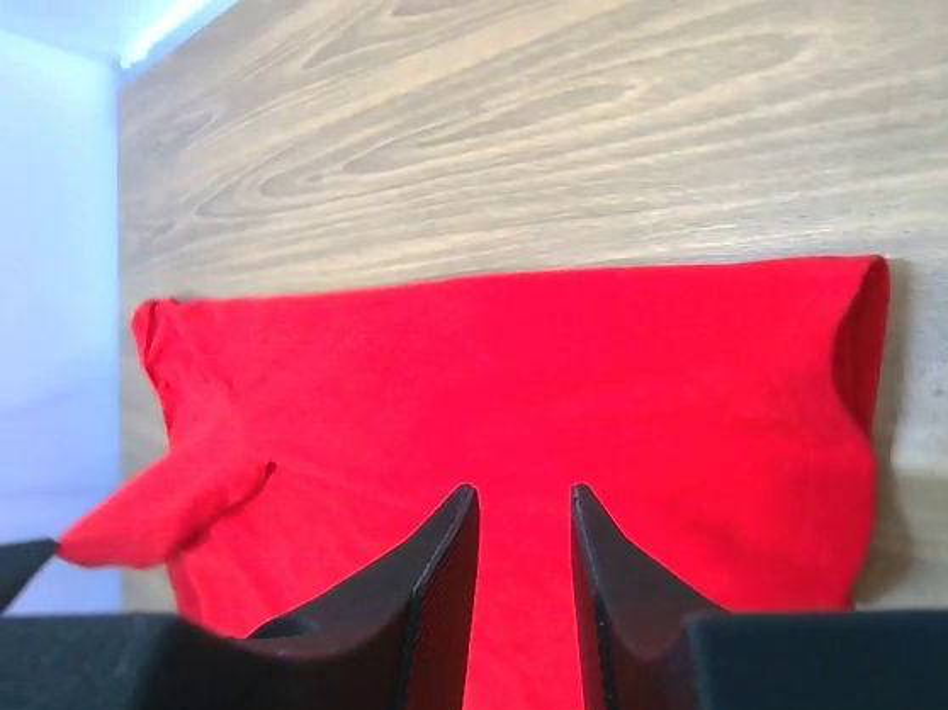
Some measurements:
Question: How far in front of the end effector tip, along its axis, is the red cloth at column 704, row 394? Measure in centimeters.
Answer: In the gripper's forward direction, the gap from the tips to the red cloth at column 704, row 394 measures 7.1 centimeters.

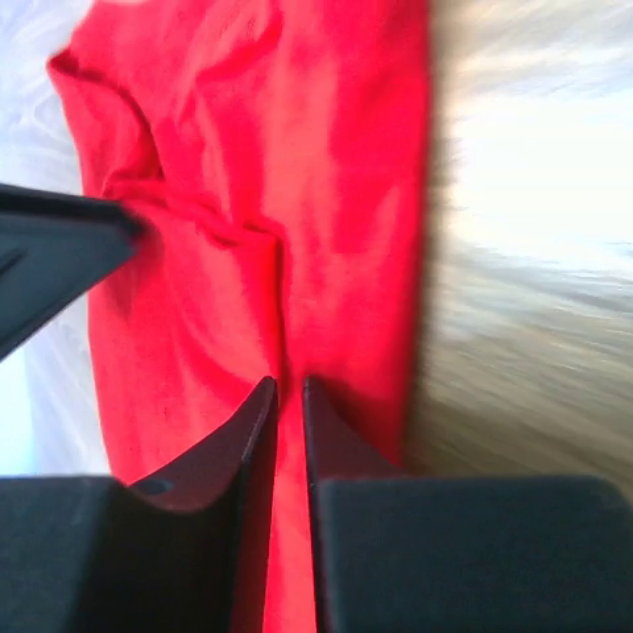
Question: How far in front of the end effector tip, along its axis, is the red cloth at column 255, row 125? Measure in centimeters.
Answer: In the gripper's forward direction, the gap from the tips to the red cloth at column 255, row 125 measures 5.5 centimeters.

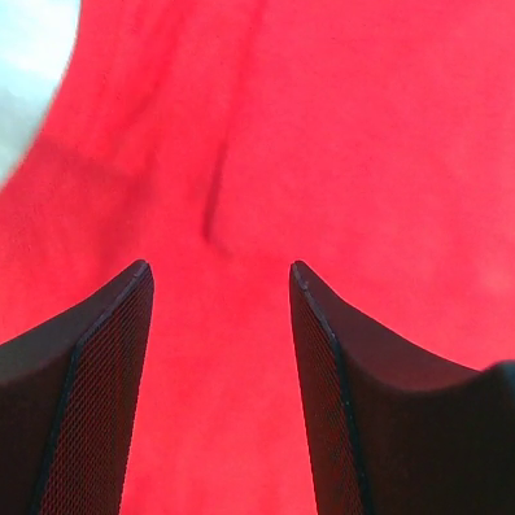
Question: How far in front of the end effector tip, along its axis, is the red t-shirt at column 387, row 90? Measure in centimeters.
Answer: In the gripper's forward direction, the gap from the tips to the red t-shirt at column 387, row 90 measures 11.2 centimeters.

